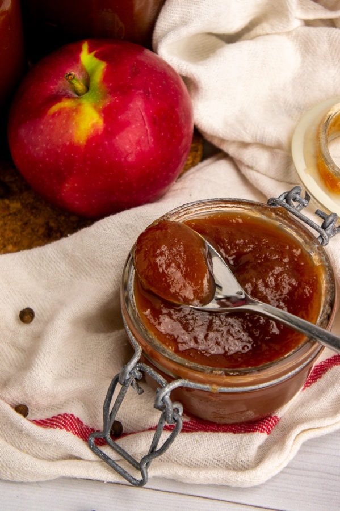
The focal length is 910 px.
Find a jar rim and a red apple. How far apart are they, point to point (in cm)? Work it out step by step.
Jar rim: pixel (254, 211), depth ≈ 35.5 cm
Red apple: pixel (101, 126), depth ≈ 37.9 cm
Offset in the image plane ≈ 7.2 cm
Depth offset = 37.9 - 35.5 = 2.4 cm
Total distance = √(offset in the image plane² + depth offset²) = √(7.2² + 2.4²) = 7.6 cm
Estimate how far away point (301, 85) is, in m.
0.430
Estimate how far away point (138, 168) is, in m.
0.391
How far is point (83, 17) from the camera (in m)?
0.407
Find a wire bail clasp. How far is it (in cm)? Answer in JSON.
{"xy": [109, 416], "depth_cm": 33.1}
